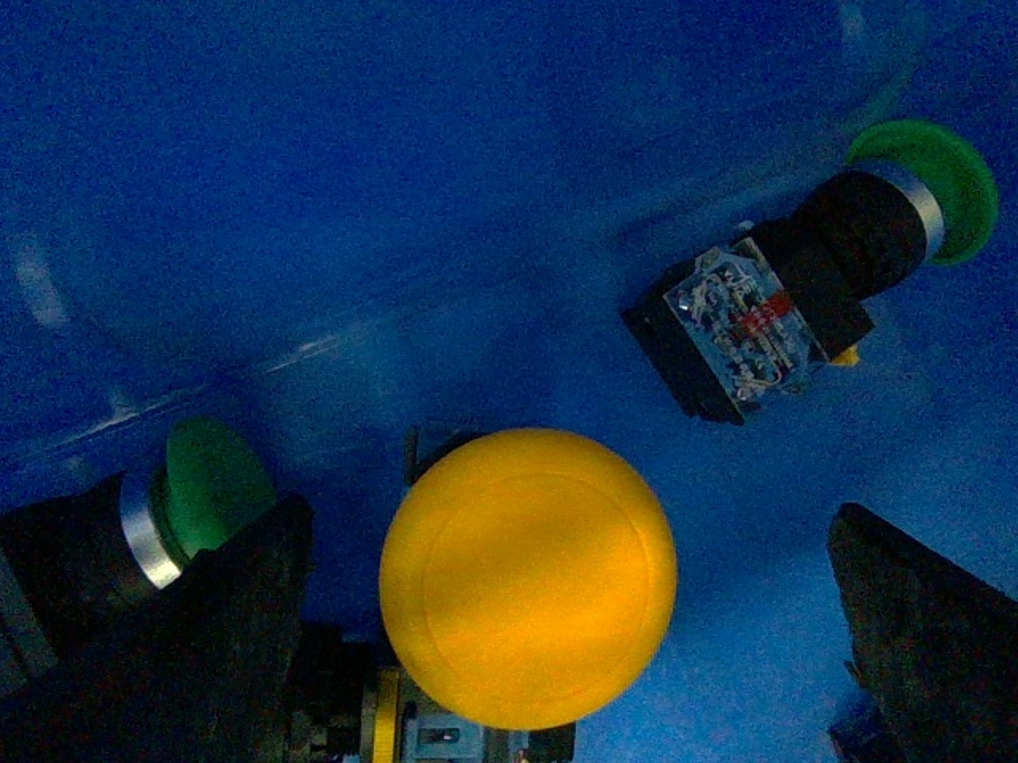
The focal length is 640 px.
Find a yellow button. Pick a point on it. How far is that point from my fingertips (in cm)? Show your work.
Where the fingertips would meet: pixel (563, 525), depth ~ 10.2 cm
Yellow button: pixel (532, 571), depth ~ 7.9 cm
Ahead = object depth - fingertip depth = 7.9 - 10.2 = -2.3 cm
Right of the fingertips ~ -0.6 cm
Down from the fingertips ~ 0.1 cm
Distance = sqrt(ahead**2 + right**2 + down**2) = sqrt((-2.3)**2 + (-0.6)**2 + 0.1**2) = 2.4 cm
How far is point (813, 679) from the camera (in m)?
0.172
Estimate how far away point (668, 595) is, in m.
0.083
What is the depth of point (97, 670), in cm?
6.7
